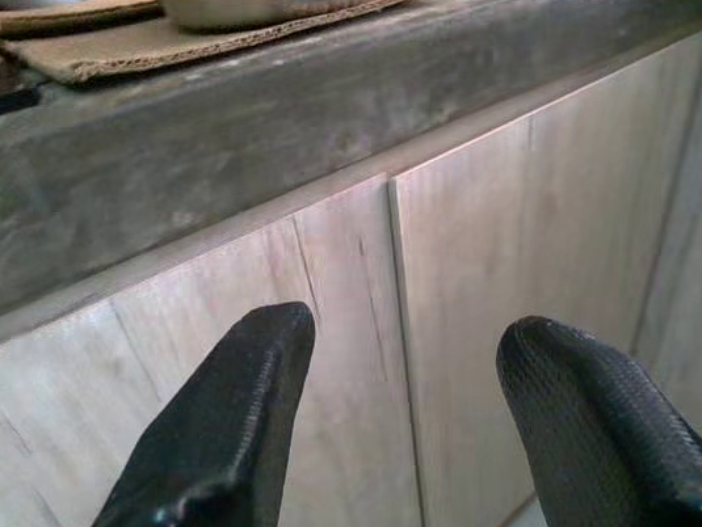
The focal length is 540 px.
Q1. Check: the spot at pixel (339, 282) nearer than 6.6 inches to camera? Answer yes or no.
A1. no

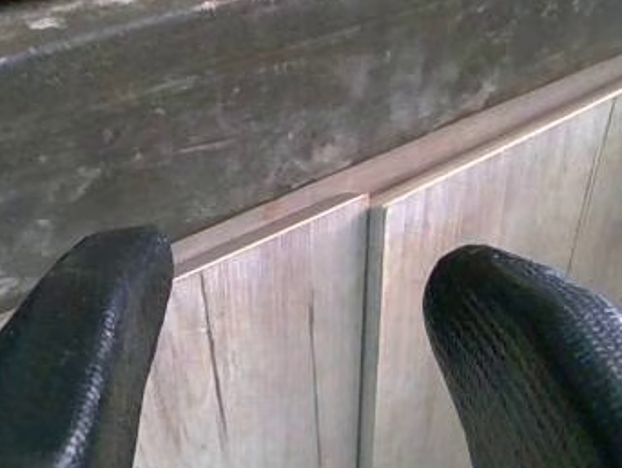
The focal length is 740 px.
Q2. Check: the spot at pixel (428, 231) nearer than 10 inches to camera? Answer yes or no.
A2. no

